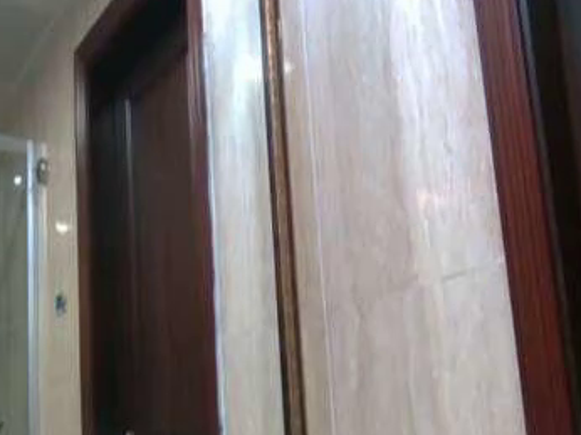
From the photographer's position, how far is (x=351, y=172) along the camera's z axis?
38.88 inches

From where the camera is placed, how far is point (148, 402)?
1.381 metres

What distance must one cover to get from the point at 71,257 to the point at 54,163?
10.79 inches

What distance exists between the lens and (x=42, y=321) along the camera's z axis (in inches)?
70.05

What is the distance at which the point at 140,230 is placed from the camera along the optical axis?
60.20 inches

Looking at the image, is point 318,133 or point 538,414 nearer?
point 538,414

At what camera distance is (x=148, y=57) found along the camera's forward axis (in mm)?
1549

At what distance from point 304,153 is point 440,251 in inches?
12.62

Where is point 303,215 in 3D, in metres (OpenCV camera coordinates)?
(0.022, -0.001, 1.038)

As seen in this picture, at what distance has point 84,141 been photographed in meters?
1.663

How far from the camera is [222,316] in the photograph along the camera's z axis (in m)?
1.157

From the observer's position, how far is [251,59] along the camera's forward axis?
1155 millimetres

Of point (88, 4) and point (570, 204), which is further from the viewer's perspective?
point (88, 4)

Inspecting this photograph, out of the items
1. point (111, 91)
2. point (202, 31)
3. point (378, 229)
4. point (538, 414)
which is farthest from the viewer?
point (111, 91)

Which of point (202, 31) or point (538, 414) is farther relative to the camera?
point (202, 31)

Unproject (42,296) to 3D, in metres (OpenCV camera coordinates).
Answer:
(-0.832, 0.199, 1.793)

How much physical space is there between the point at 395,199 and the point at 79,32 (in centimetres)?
125.5

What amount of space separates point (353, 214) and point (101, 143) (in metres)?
0.973

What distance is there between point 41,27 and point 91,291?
75.1 cm

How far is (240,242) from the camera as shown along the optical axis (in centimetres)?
113.4

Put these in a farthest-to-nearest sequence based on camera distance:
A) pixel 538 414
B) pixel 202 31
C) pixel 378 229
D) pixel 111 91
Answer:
pixel 111 91 → pixel 202 31 → pixel 378 229 → pixel 538 414

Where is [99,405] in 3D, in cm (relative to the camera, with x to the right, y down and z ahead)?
(-53.6, 39.5, 148.5)

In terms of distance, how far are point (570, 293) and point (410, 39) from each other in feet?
1.323
